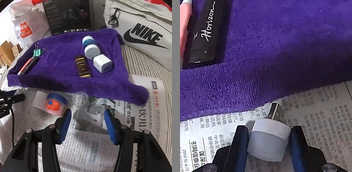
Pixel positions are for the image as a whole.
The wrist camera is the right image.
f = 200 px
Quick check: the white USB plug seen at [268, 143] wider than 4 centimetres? No.
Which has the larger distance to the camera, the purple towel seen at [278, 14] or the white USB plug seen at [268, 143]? The purple towel.
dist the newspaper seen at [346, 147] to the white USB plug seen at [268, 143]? ~5.7 centimetres.
